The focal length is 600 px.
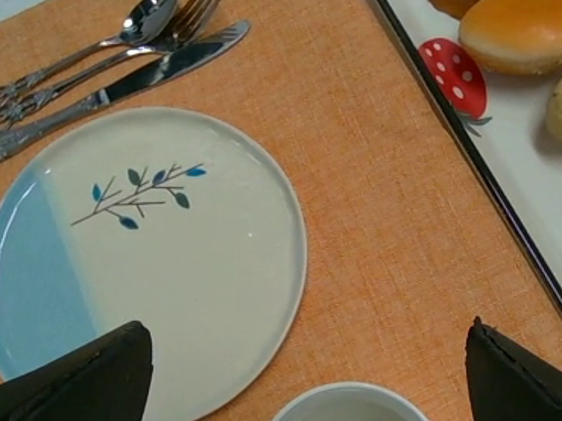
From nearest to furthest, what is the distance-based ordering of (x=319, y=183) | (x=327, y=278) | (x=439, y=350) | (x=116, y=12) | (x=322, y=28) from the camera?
(x=439, y=350) < (x=327, y=278) < (x=319, y=183) < (x=322, y=28) < (x=116, y=12)

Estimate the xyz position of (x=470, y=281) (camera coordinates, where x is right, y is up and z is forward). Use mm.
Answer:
(110, -41, 335)

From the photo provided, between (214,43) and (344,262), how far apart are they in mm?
185

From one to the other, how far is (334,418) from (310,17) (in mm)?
271

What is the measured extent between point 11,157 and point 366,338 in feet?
0.892

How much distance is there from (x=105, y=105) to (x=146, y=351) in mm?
312

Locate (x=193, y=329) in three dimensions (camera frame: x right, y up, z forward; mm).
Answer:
(-51, -71, 354)

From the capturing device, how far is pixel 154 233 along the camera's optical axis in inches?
15.01

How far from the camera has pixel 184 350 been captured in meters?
0.350

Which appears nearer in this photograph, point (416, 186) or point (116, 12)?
point (416, 186)

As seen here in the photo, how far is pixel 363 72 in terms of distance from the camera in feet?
1.306

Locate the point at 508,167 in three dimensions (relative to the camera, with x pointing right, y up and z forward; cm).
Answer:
(14.4, 2.7, 36.9)

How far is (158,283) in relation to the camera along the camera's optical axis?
1.208 feet

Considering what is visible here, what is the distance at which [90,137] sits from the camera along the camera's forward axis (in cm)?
41.3

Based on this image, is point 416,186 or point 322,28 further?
point 322,28

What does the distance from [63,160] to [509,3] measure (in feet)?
0.993

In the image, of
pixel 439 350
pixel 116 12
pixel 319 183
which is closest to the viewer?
pixel 439 350

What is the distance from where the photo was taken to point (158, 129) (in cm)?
40.9

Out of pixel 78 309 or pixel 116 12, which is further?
pixel 116 12

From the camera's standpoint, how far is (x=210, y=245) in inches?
14.64

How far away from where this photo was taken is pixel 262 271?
0.359 meters

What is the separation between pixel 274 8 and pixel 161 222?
0.171m

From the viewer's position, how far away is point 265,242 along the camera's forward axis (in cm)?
36.6
